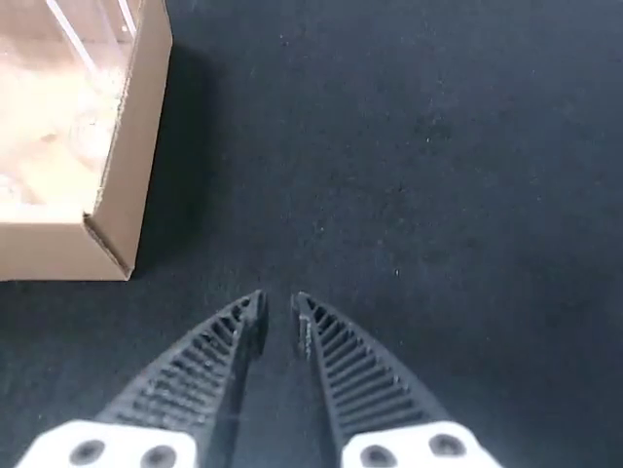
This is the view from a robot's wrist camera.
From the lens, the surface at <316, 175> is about 8 in away.
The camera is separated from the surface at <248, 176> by 8 in.
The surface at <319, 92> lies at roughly 9 in from the camera.
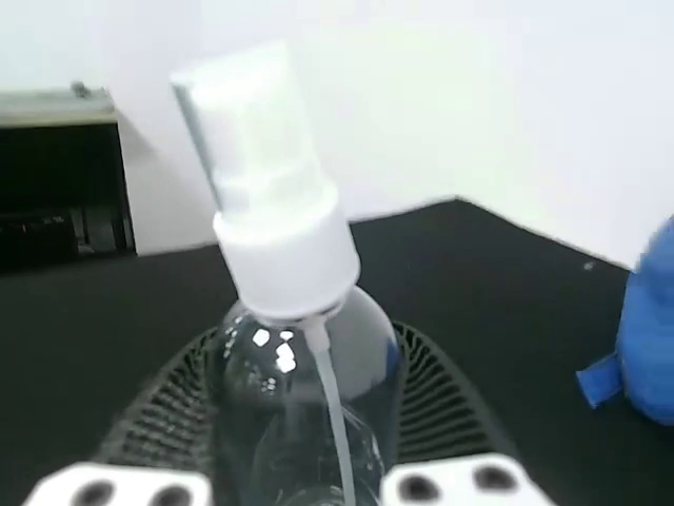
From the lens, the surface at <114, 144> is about 52 in away.
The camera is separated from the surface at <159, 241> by 59 in.
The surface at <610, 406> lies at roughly 10 in from the camera.
